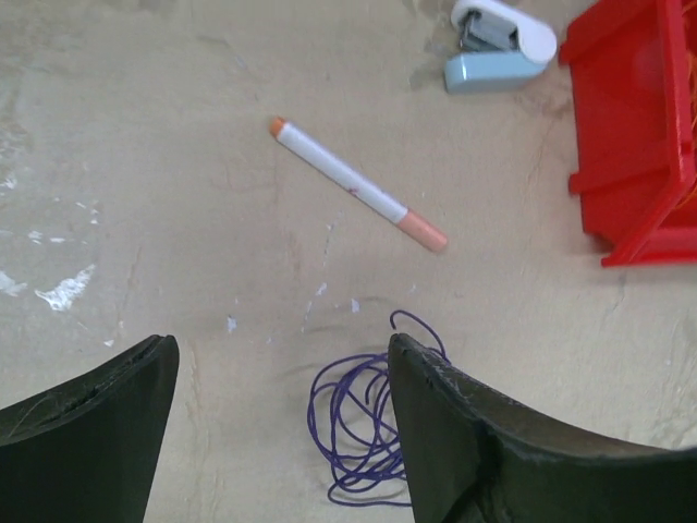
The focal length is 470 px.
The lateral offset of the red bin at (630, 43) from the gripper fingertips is 8 in right.
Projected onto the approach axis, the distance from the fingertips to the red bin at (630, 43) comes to 8 in.
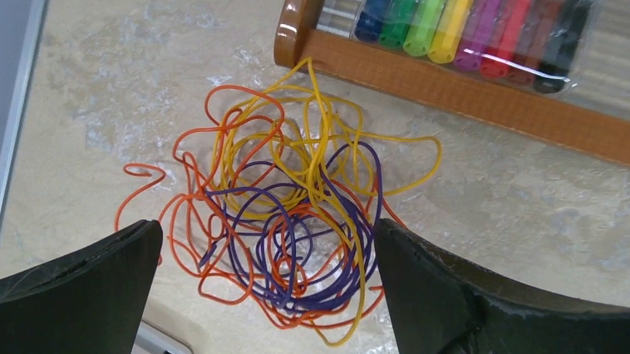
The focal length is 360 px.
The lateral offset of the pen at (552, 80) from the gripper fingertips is 5 in right.
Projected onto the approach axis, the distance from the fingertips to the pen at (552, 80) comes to 2 in.
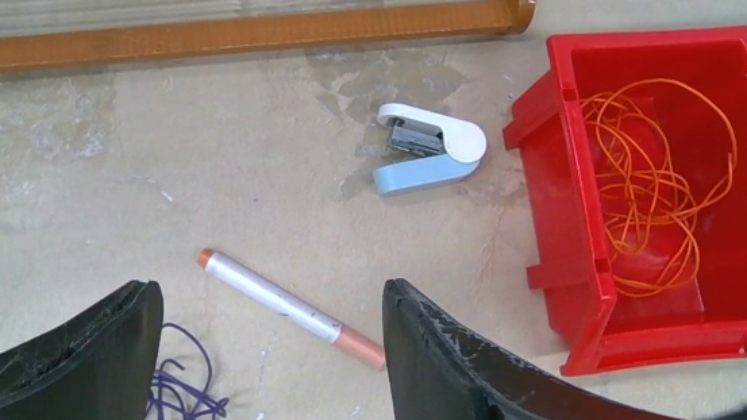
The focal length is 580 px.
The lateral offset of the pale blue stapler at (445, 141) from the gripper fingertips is 4 in right.
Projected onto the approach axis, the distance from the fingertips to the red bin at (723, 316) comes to 4 in.
